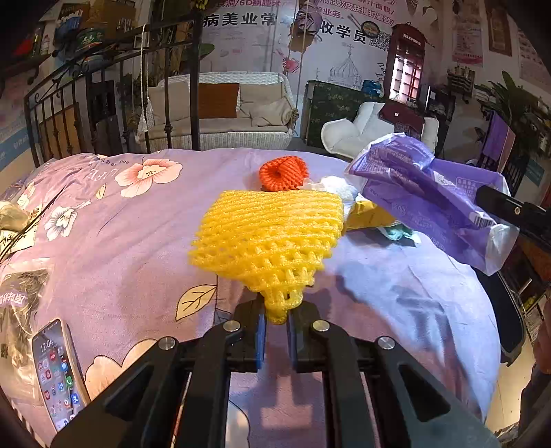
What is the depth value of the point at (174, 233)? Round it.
0.26 m.

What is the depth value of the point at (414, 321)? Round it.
0.18 m.

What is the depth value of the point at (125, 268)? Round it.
0.21 m.

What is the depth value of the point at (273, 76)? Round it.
1.41 m.

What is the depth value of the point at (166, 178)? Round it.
0.36 m.

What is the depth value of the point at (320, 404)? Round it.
0.12 m.

